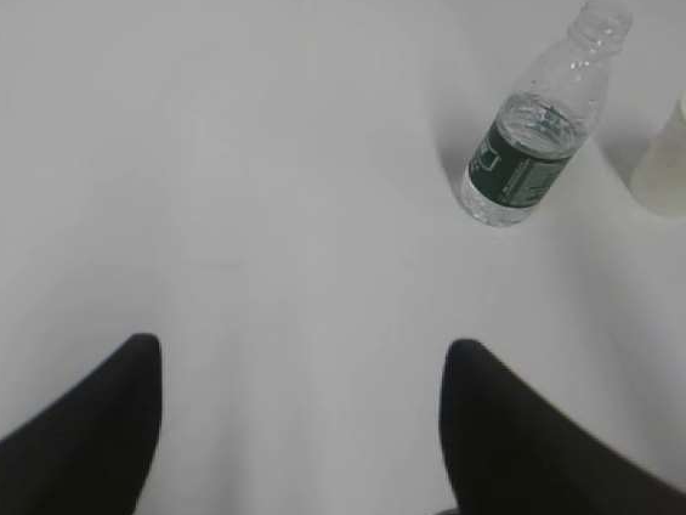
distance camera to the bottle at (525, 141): 14.7 inches
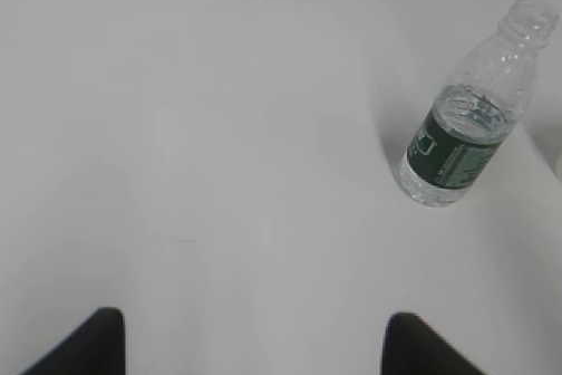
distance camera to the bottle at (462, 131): 14.6 inches
